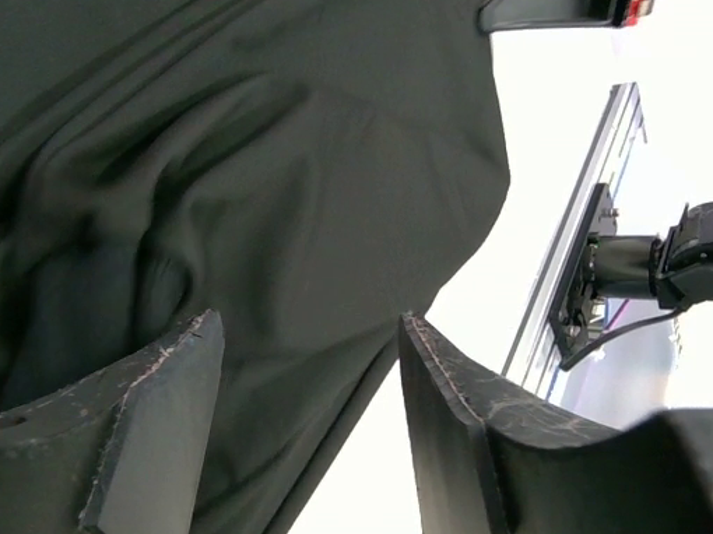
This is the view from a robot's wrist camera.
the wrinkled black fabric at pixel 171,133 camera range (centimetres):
17.2
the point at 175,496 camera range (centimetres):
10.8
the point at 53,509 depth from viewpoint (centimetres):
6.1
